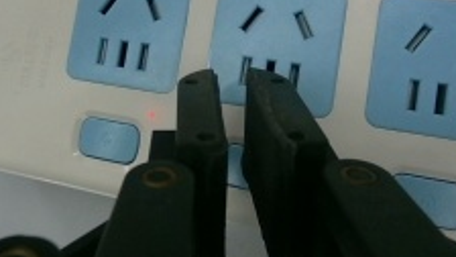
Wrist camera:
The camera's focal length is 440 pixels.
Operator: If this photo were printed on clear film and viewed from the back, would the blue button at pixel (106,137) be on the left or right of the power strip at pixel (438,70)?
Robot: right
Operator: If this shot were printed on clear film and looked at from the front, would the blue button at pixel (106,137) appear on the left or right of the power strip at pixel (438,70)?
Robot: left
